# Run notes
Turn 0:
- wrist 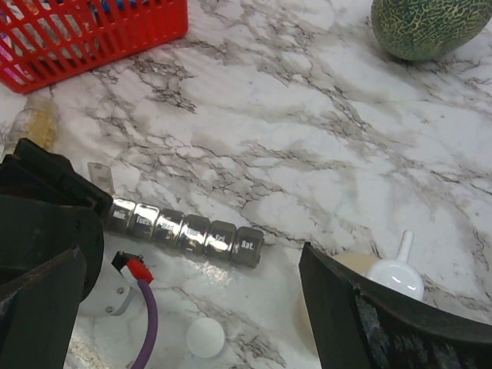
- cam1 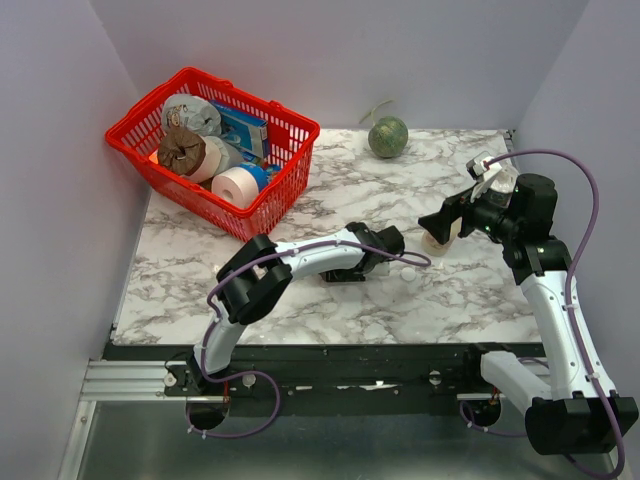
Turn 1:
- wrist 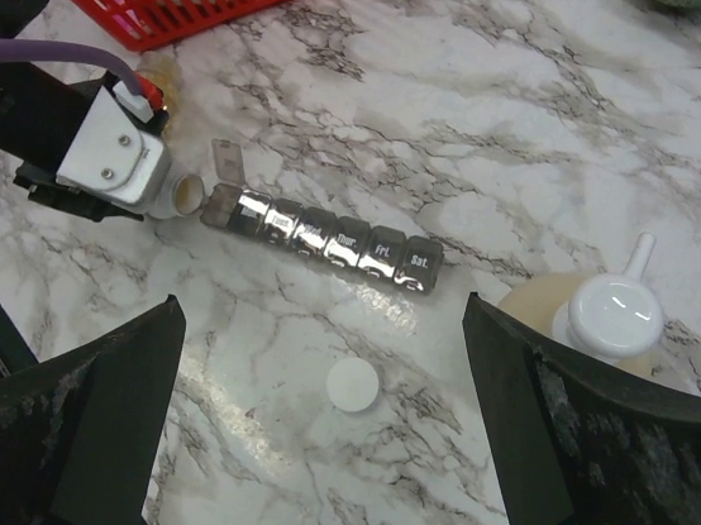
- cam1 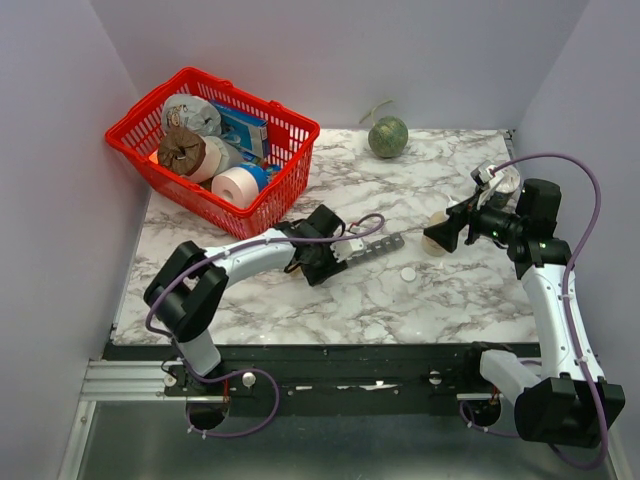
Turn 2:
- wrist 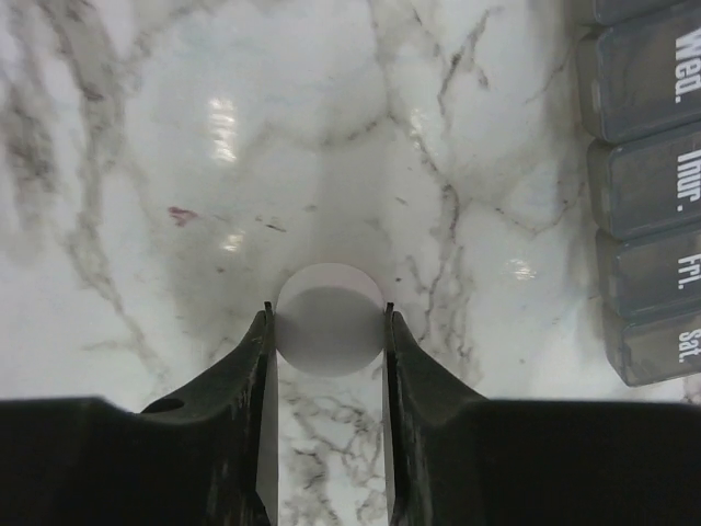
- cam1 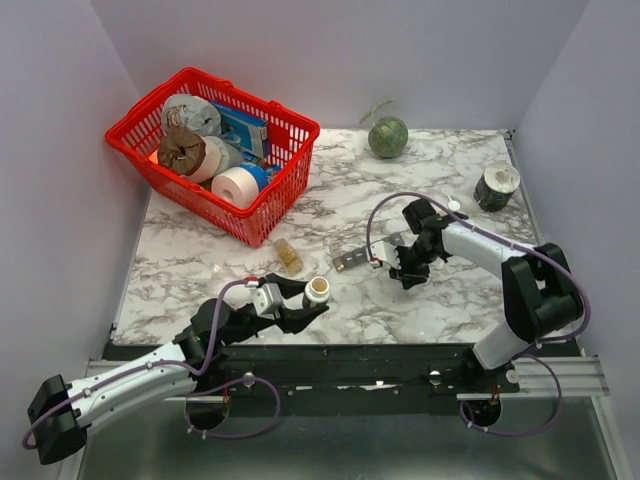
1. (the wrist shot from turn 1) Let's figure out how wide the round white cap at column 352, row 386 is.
40 mm
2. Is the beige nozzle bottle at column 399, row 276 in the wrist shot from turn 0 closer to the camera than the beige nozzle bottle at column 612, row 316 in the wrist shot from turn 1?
no
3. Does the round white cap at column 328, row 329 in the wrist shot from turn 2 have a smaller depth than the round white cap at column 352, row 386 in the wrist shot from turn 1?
yes
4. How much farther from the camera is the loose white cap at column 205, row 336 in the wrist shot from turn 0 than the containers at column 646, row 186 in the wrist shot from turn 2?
266 mm
